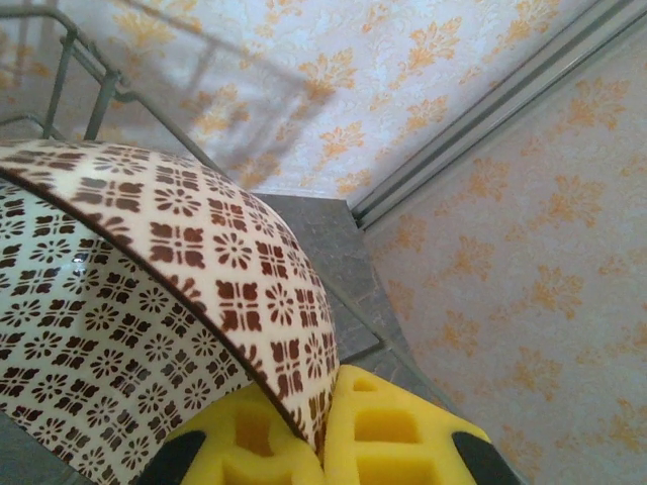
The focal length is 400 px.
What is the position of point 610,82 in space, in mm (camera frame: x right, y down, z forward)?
(268, -149, 371)

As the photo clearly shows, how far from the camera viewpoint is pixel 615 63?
1.207ft

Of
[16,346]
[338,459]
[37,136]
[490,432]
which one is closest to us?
[338,459]

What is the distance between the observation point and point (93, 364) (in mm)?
126

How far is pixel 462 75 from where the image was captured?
0.387 metres

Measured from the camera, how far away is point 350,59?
31.7 cm

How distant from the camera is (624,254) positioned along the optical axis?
367mm

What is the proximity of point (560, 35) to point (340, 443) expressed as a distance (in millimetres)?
443

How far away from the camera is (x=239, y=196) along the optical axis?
0.258 feet

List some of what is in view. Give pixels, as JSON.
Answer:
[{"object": "patterned bowl", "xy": [153, 283]}]

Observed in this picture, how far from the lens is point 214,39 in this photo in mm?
258

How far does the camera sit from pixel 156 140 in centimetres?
31.7

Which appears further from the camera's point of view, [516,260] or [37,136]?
[516,260]

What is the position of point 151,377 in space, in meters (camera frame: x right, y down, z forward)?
(-0.057, 0.045, 0.127)

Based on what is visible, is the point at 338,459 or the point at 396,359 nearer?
the point at 338,459

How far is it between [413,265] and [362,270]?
3.50 inches

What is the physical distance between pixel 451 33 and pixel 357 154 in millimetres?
157

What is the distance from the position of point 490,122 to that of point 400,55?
151 millimetres
